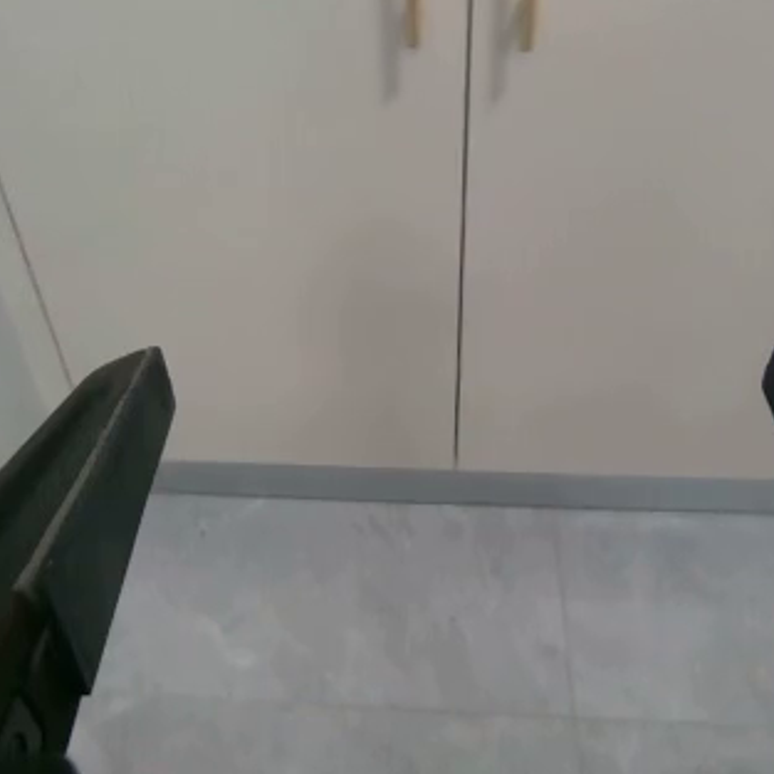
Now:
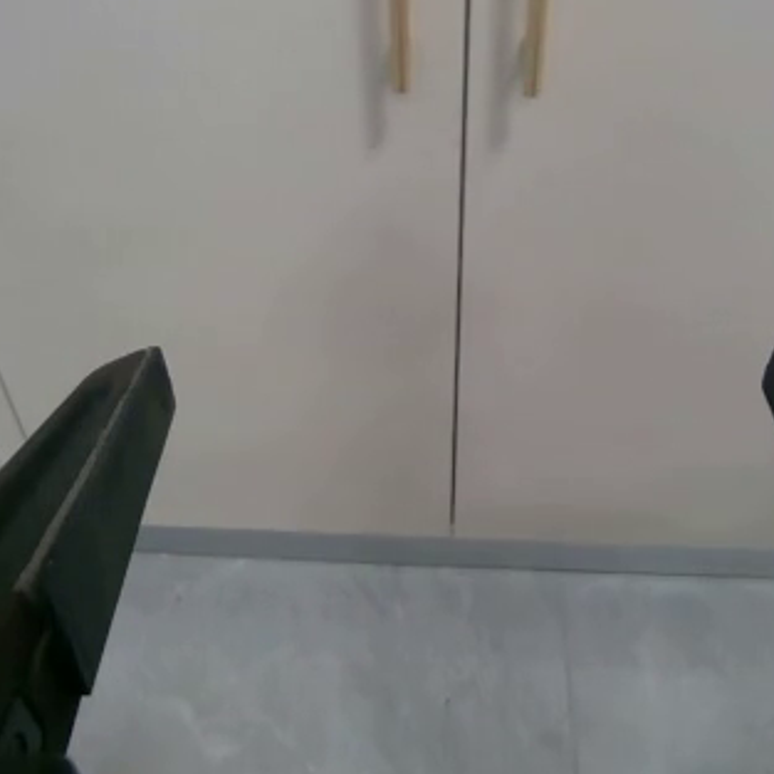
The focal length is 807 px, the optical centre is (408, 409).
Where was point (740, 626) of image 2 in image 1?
[721, 555]
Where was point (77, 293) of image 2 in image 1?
[123, 235]
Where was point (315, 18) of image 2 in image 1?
out of view
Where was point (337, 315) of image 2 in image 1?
[355, 255]
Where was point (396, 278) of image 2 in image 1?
[408, 219]
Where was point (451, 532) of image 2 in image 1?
[455, 465]
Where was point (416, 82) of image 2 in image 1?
[426, 39]
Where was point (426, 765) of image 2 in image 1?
[433, 672]
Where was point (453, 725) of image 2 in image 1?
[458, 639]
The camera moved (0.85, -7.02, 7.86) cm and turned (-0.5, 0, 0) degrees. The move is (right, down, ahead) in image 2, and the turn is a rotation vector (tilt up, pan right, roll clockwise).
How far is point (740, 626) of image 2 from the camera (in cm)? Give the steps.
Same point in image 1: (721, 555)
Lens distortion: small
With the camera's turn undone = (721, 555) rotated by (0.5, 0, 0) degrees = (721, 548)
Parallax in y = 548 − 626 = -78 px
Pixels from centre = 548 − 409 = 139 px
Depth = (focal length × move down − pixels from centre × move ahead) ÷ parallax = (807 × (-7.02) − 139 × 7.86) ÷ (-78) = (-5665.14 − 1092.54) ÷ (-78) = -6757.68 ÷ (-78) = 86.6 cm
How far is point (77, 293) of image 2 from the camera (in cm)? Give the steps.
Same point in image 1: (123, 235)
Lens distortion: small
With the camera's turn undone = (123, 235) rotated by (0.5, 0, 0) degrees = (122, 228)
Parallax in y = 228 − 293 = -65 px
Pixels from centre = 228 − 409 = -181 px
Depth = (focal length × move down − pixels from centre × move ahead) ÷ parallax = (807 × (-7.02) − (-181) × 7.86) ÷ (-65) = (-5665.14 − (-1422.66)) ÷ (-65) = -4242.48 ÷ (-65) = 65.3 cm
